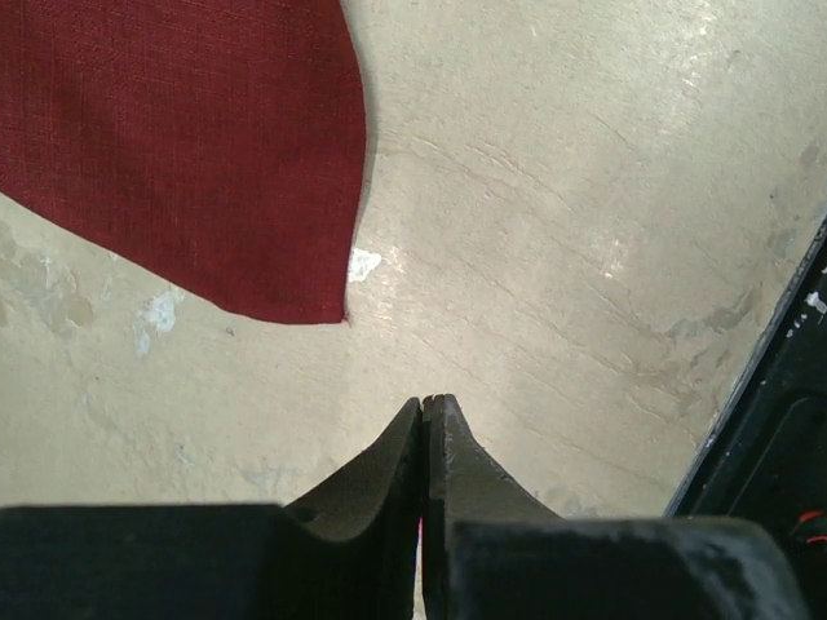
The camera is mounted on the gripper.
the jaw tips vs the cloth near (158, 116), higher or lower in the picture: Lower
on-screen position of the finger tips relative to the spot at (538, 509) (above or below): Above
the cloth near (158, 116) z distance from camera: 21.0 centimeters
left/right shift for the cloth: Left 10.8 centimeters
